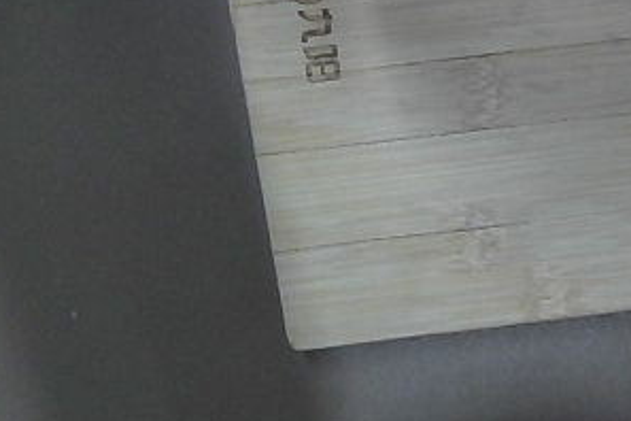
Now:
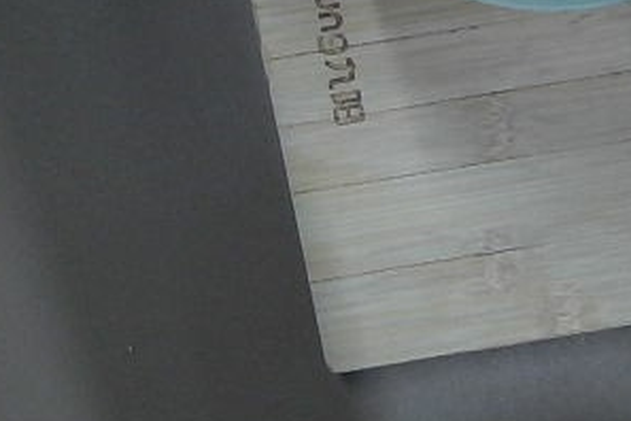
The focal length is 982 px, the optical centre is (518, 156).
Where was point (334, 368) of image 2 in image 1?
[296, 346]
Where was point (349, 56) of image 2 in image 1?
[325, 6]
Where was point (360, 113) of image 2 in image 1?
[335, 70]
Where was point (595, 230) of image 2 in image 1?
[586, 209]
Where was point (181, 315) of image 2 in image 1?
[130, 281]
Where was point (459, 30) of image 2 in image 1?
out of view
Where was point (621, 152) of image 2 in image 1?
[618, 126]
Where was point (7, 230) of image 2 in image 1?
out of view
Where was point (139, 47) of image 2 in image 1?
out of view
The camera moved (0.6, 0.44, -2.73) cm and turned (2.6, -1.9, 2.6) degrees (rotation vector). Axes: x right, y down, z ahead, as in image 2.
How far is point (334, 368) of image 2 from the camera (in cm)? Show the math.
In image 1: (296, 346)
Lens distortion: small
Corrected for the turn = (296, 346) rotated by (-2.6, 1.9, -2.6) degrees = (338, 400)
Disparity in y = 400 − 368 = 32 px
Pixels from centre = 400 − 156 = 244 px
Depth = (focal length × move down − pixels from centre × move ahead) ÷ disparity = (982 × 0.44 − 244 × (-2.73)) ÷ 32 = (432.08 − (-666.12)) ÷ 32 = 1098.2 ÷ 32 = 34.3 cm
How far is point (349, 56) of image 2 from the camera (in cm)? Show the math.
In image 1: (325, 6)
Lens distortion: small
Corrected for the turn = (325, 6) rotated by (-2.6, 1.9, -2.6) degrees = (354, 60)
Disparity in x = 354 − 349 = 5 px, too small to triangulate
Estimated depth ≈ 31.9 cm
